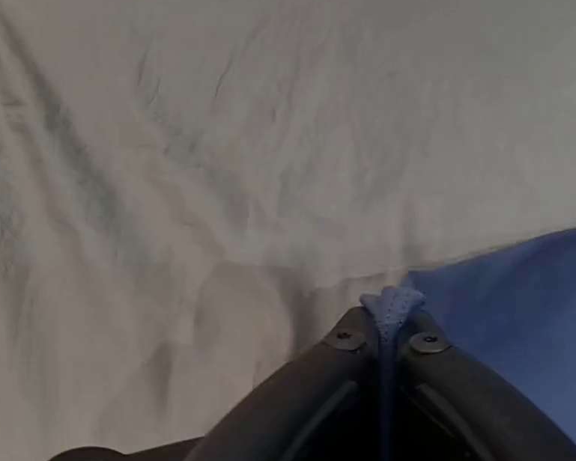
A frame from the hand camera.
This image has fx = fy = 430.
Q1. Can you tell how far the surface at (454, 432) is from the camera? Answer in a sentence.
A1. I'd say 2.7 in.

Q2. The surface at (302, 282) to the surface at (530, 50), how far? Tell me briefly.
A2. Around 11.6 in, point to point.

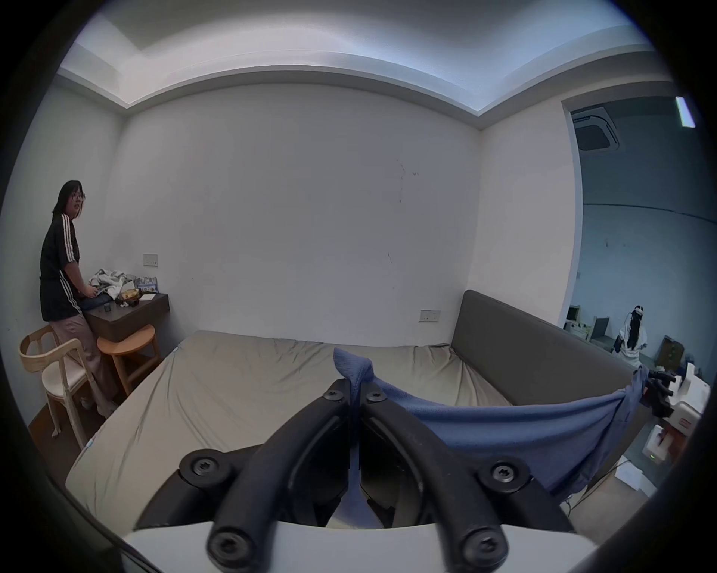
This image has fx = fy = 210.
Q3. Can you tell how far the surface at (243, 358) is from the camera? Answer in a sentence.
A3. I'd say 42.9 in.

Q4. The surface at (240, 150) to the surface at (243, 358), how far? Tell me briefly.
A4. Around 51.8 in, point to point.

